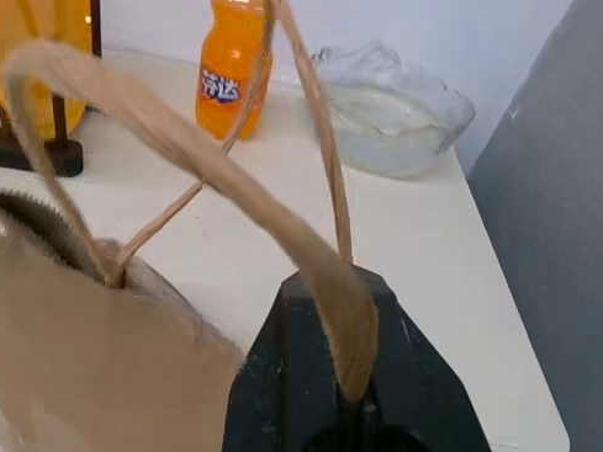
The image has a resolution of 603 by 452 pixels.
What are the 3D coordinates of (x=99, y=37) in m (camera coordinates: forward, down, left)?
(0.386, -0.153, 0.164)

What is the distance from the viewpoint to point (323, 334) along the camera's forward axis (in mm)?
68

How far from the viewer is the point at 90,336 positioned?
0.463 ft

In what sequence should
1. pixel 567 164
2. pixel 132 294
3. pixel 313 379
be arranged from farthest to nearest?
1. pixel 567 164
2. pixel 132 294
3. pixel 313 379

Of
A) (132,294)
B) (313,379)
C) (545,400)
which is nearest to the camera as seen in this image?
(313,379)

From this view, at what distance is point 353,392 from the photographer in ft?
0.21

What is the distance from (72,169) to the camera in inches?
13.81

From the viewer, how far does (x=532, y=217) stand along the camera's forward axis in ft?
1.76

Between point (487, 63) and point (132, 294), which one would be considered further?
point (487, 63)

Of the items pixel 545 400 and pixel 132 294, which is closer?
pixel 132 294

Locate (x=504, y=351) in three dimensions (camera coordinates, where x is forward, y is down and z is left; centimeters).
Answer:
(34.5, 8.8, -14.2)

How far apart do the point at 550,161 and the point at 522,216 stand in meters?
0.07

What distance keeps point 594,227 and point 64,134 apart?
0.46 metres

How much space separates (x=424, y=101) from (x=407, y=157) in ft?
0.42

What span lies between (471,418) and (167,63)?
53.4 centimetres

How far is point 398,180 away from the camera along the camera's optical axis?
482 mm

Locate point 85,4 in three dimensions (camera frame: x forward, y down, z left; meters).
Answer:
(0.392, -0.183, 0.178)

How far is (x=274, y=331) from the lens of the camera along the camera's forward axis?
7.0cm

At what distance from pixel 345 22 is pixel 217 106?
0.20 meters

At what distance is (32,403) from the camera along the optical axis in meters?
0.17

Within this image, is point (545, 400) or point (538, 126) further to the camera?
point (538, 126)

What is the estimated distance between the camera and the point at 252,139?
1.530 ft

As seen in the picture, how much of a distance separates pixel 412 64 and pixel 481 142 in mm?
148
